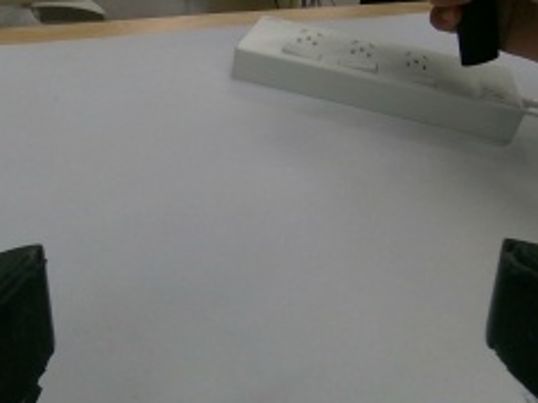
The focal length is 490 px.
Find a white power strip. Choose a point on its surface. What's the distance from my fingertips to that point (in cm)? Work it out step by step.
Where the fingertips would meet: pixel (260, 266), depth ~ 11.4 cm
White power strip: pixel (372, 73), depth ~ 36.2 cm
Forward = object depth - fingertip depth = 36.2 - 11.4 = 24.8 cm
Right of the fingertips ~ 10.5 cm
Down from the fingertips ~ -12.7 cm
Straight-line distance = sqrt(forward**2 + right**2 + down**2) = sqrt(24.8**2 + 10.5**2 + (-12.7)**2) = 29.8 cm
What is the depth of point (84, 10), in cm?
158.3
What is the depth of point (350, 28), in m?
0.512
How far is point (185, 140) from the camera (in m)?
0.312
